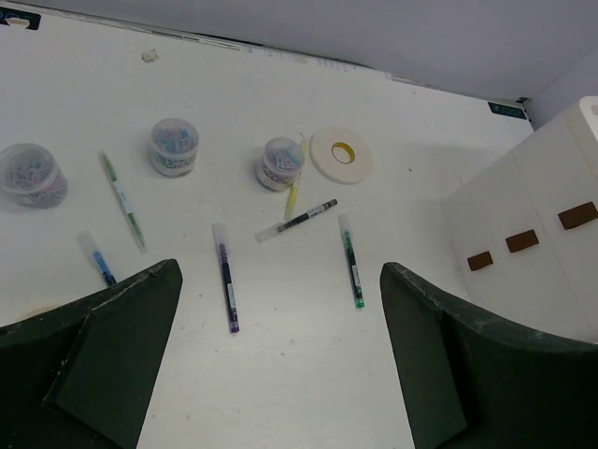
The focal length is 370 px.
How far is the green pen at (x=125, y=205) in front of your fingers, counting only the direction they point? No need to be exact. Around 23 cm.
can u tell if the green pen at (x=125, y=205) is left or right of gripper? Left.
